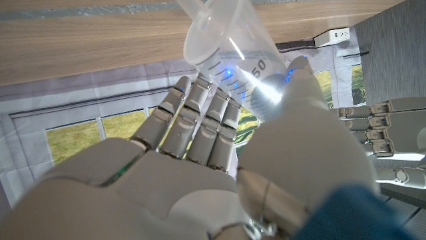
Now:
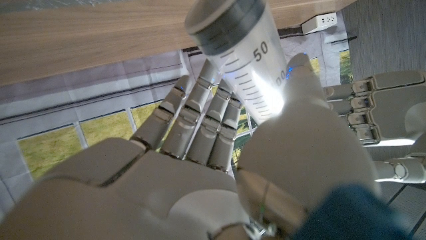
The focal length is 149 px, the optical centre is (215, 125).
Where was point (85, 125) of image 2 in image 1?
[106, 120]
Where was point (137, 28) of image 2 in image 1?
[163, 34]
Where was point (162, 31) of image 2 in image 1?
[184, 38]
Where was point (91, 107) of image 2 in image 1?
[113, 104]
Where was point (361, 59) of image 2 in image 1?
[373, 75]
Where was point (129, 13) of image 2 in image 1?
[160, 20]
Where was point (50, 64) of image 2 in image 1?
[83, 63]
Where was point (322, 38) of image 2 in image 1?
[334, 51]
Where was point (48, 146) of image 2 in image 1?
[72, 138]
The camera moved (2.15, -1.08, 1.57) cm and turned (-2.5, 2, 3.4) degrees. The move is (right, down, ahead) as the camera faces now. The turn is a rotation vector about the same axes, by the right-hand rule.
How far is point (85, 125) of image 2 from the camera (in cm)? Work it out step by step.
Match in image 1: (106, 120)
Lens distortion: small
Without the rotation = (106, 120) rotated by (2.5, -2, -3.4) degrees = (97, 120)
Disparity in x = 97 - 85 = 12 px
Pixels from centre = 97 - 215 = -118 px
Depth = (focal length * move right - pixels from centre * move ahead) / disparity = (149 * 2.15 - (-118) * 1.57) / 12 = (320.35 - (-185.26)) / 12 = 505.61 / 12 = 42.1 cm
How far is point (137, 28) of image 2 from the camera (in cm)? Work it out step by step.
Match in image 1: (163, 34)
Lens distortion: small, but non-square pixels can throw off triangulation
Depth ~ 30.3 cm
